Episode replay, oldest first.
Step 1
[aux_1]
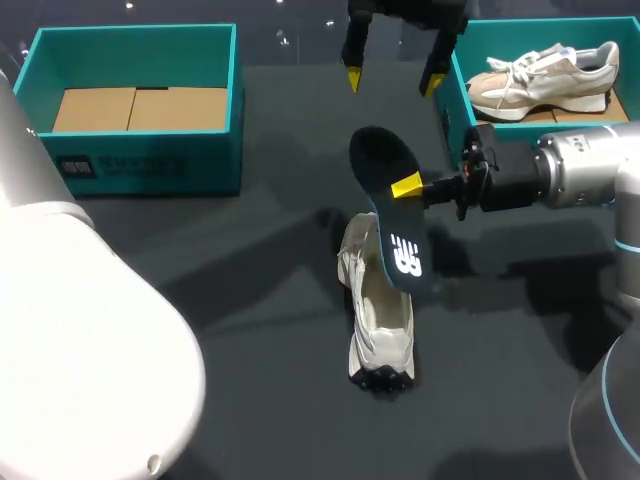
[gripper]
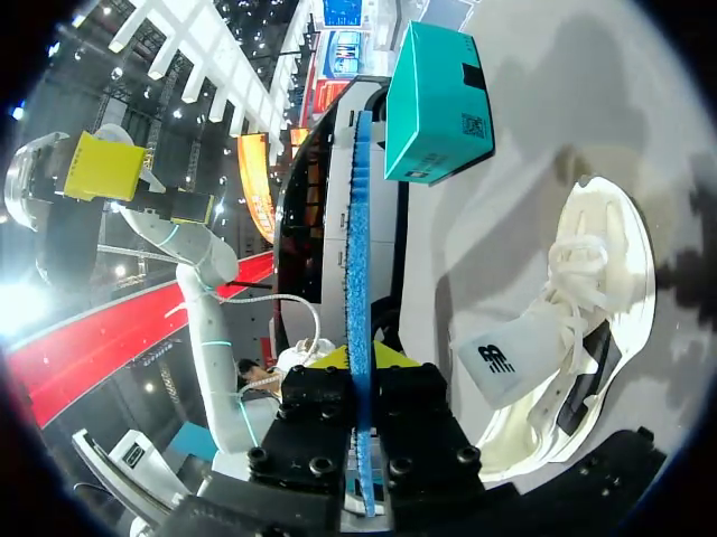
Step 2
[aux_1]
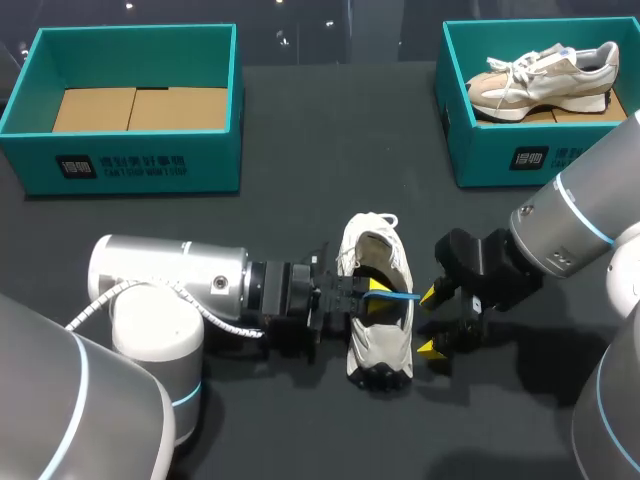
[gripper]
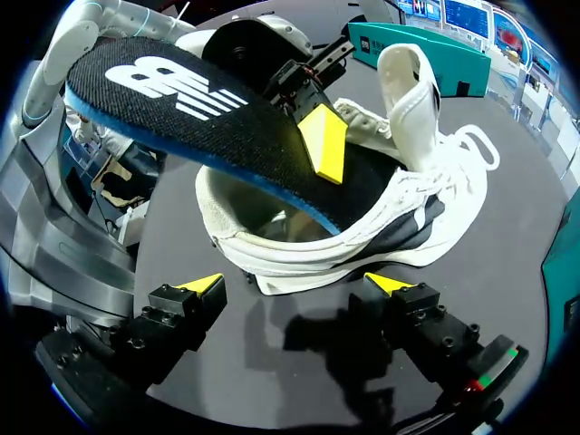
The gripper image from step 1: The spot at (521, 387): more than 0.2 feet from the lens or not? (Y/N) Y.
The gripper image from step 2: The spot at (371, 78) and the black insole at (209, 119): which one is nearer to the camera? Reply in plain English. Of the spot at (371, 78) and the black insole at (209, 119), the lower depth value goes to the black insole at (209, 119).
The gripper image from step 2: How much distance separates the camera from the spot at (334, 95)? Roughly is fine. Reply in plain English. The spot at (334, 95) lies at roughly 1 foot from the camera.
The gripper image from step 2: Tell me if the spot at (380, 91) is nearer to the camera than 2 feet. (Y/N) Y.
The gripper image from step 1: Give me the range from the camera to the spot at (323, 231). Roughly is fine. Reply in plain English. The spot at (323, 231) sits 9 feet from the camera.
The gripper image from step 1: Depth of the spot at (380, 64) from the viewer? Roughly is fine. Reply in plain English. The camera is separated from the spot at (380, 64) by 15 feet.
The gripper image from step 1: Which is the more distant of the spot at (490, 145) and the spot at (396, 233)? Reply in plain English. Of the spot at (490, 145) and the spot at (396, 233), the one with the larger depth is the spot at (396, 233).
